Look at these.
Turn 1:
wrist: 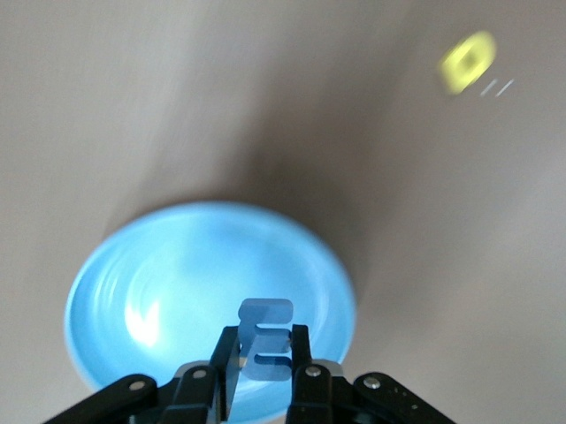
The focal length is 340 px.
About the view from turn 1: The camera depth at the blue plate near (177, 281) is 0.243 meters.
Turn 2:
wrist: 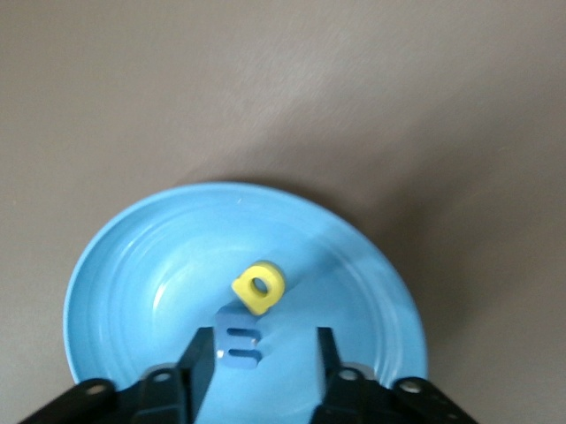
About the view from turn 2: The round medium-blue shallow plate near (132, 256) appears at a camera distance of 0.191 meters.
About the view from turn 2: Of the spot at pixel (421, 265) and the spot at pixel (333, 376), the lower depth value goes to the spot at pixel (333, 376).
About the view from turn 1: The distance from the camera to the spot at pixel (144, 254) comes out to 0.230 meters.
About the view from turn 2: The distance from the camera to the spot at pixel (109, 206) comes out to 0.198 meters.
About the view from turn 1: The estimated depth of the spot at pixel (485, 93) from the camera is 0.226 meters.
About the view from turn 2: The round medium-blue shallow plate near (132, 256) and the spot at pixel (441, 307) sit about 0.173 meters from each other.
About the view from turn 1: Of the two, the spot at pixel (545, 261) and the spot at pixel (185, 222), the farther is the spot at pixel (545, 261).
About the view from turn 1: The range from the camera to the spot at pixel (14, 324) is 0.249 meters.
